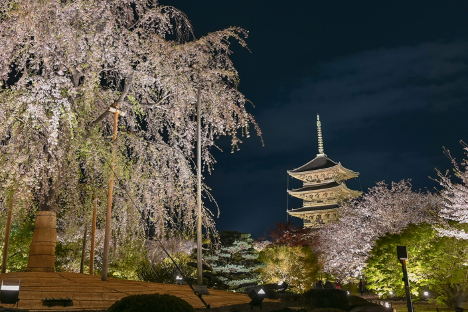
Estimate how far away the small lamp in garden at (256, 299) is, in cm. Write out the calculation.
Endpoints: (261, 287), (261, 309)
Actual span ≈ 34.7 cm
Span in the image = 309 - 287 = 22 px
Focal length ≈ 390 px
Depth = focal length * actual span / span in the image = 390 * 34.7 / 22 = 615.1 cm
